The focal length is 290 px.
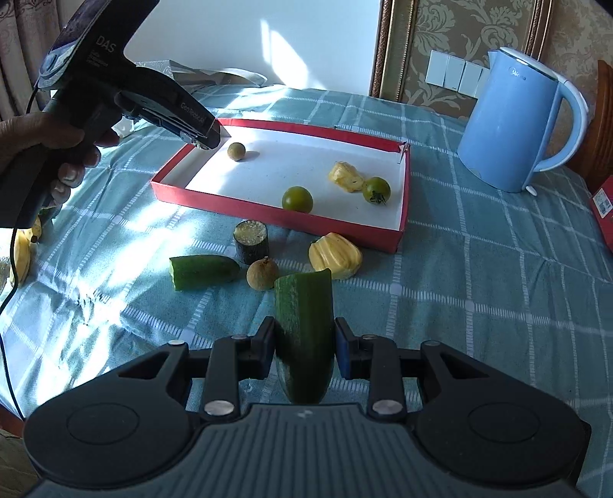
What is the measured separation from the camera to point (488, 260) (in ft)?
0.996

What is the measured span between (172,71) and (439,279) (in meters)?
0.647

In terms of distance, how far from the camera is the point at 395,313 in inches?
10.33

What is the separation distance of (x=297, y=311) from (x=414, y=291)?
0.636 ft

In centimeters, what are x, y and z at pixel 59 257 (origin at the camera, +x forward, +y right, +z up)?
(28.9, -33.8, -0.3)

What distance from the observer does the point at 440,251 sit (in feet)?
1.014

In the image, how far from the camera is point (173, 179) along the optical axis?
1.195 ft

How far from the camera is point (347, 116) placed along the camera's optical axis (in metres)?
0.499

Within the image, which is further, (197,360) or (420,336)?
(420,336)

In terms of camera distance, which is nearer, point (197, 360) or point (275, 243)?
point (197, 360)

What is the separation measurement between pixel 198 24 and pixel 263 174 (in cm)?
68.5

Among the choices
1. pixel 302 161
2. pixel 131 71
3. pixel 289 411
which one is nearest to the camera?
pixel 289 411

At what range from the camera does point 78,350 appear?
21.8 centimetres

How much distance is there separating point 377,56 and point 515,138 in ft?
1.241

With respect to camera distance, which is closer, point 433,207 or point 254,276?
point 254,276

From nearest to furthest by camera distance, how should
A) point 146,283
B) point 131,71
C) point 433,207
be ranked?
point 131,71 → point 146,283 → point 433,207

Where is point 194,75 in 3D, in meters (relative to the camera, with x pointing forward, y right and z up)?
(0.588, -0.281, 0.460)

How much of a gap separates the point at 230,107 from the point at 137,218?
0.329m

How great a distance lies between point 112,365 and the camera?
8.46 inches

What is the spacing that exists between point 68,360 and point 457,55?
34.60 inches

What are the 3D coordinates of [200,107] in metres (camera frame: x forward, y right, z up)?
(0.180, -0.076, 0.108)

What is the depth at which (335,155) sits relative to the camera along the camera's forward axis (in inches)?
16.08

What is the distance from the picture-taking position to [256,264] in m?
0.266
